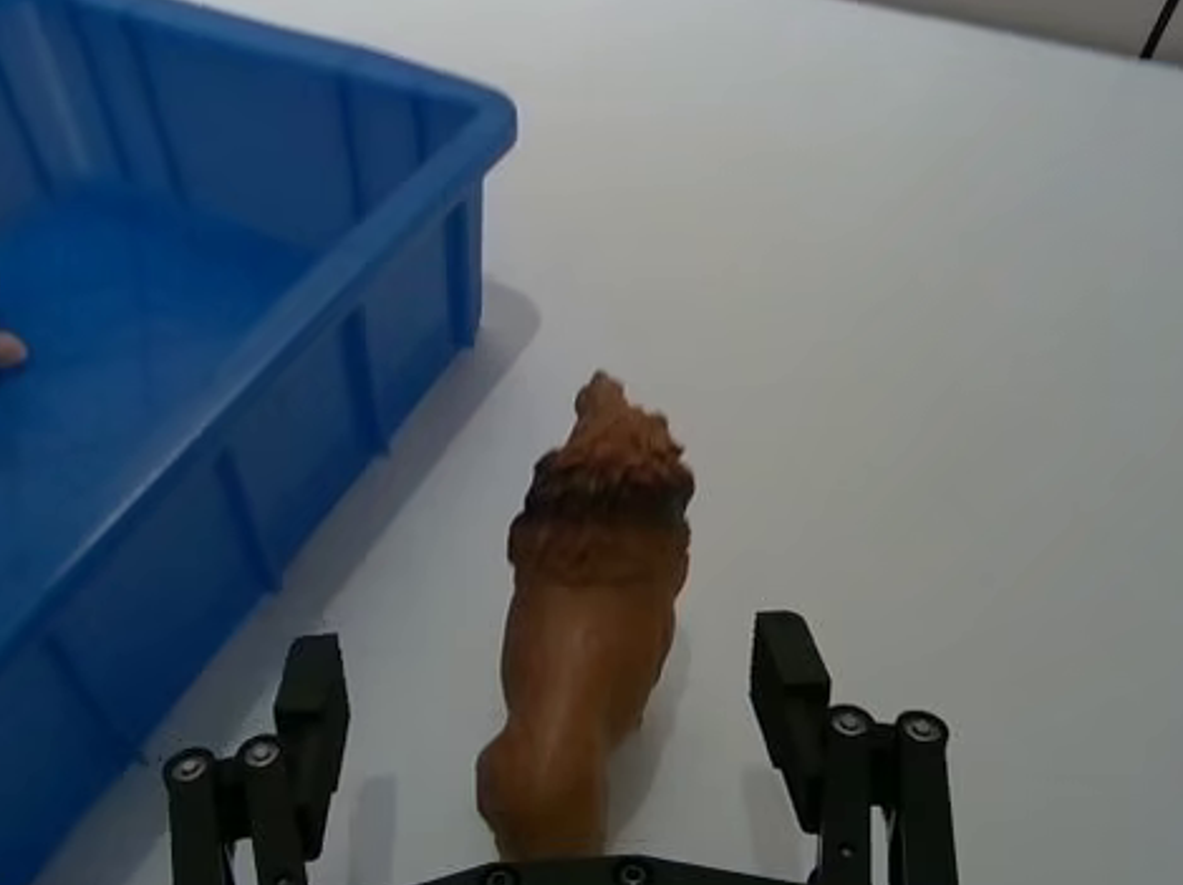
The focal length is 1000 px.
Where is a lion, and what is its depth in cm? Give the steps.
Location: (588, 601)
Opposite edges: (511, 610), (673, 632)
Size in pixels = sqrt((673 - 511)**2 + (632 - 610)**2) = 163 px
Real size ~ 3.1 cm
Depth = focal length * real size / size in pixels = 1000 * 3.1 / 163 = 19.0 cm
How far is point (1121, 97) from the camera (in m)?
0.394
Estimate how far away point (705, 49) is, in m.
0.421
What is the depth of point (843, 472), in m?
0.267
